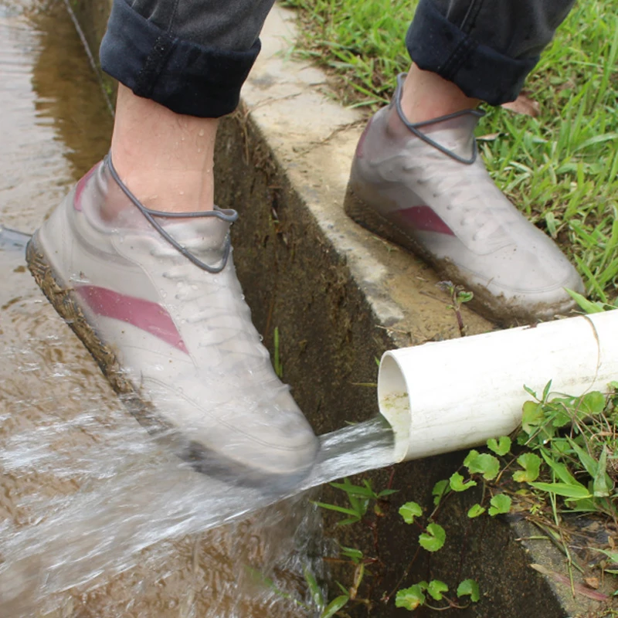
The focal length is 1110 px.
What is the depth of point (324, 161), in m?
1.053
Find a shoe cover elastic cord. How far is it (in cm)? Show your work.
Pixel: (159, 229)
Edges: (105, 162), (229, 255)
Size in the image = sqrt((229 - 105)^2 + (255 - 162)^2) = 155 px
Actual size ≈ 11.2 cm
Depth = focal length * actual size / size in the image = 1110 * 11.2 / 155 = 80.2 cm
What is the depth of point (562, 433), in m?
0.739
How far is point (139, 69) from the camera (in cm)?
74.0
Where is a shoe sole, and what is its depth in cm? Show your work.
Pixel: (130, 392)
Edges: (25, 257), (280, 491)
Size in the image = sqrt((280 - 25)^2 + (491 - 257)^2) = 346 px
Actual size ≈ 24.7 cm
Depth = focal length * actual size / size in the image = 1110 * 24.7 / 346 = 79.2 cm
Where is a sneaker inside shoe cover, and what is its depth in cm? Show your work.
Pixel: (171, 330)
Edges: (69, 195), (289, 483)
Size in the image = sqrt((289 - 69)^2 + (483 - 195)^2) = 362 px
Actual size ≈ 26.1 cm
Depth = focal length * actual size / size in the image = 1110 * 26.1 / 362 = 80.0 cm
